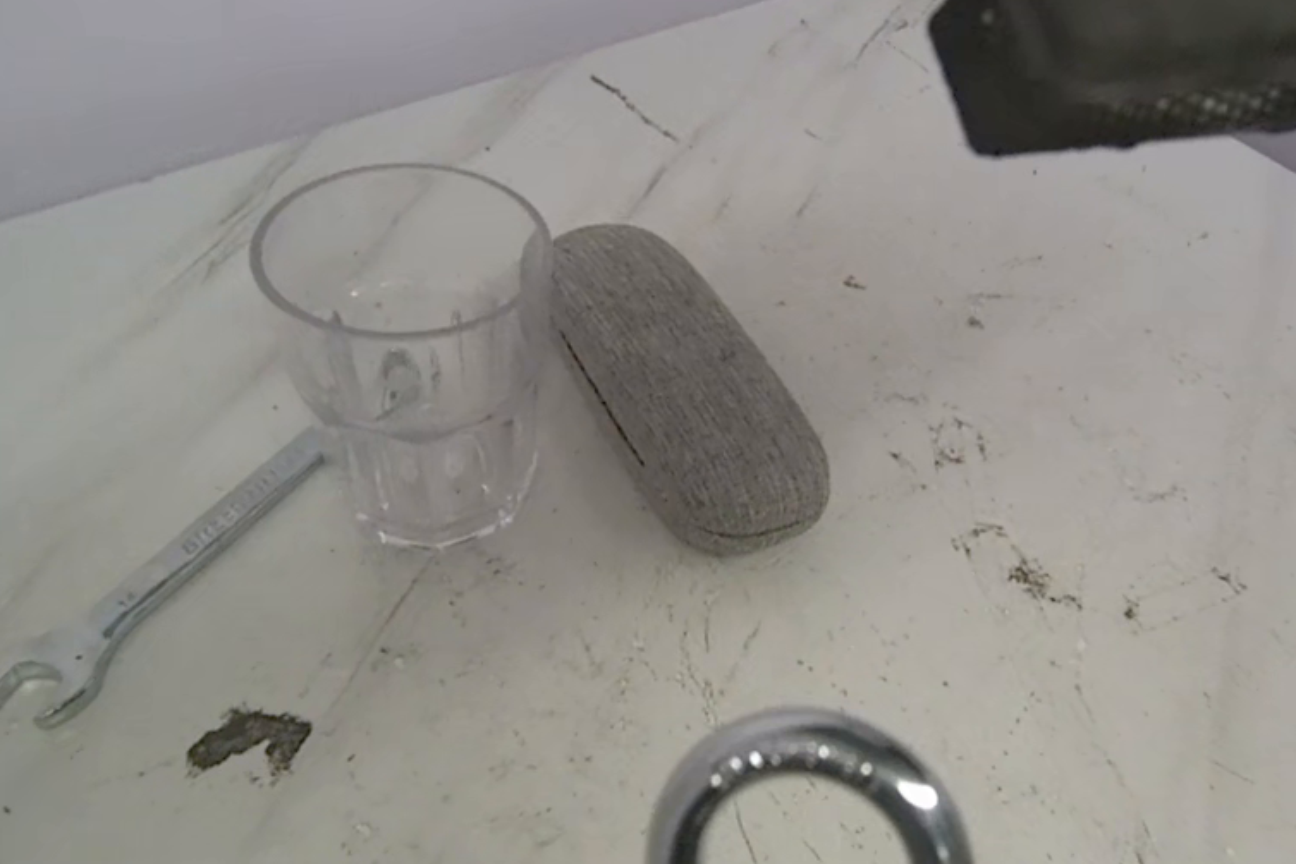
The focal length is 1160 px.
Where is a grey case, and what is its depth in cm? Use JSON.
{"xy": [709, 425], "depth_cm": 38.5}
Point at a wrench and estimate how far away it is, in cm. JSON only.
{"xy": [78, 646], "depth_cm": 33.7}
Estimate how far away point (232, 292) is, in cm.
45.1
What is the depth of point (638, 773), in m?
0.338
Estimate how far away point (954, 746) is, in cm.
35.8
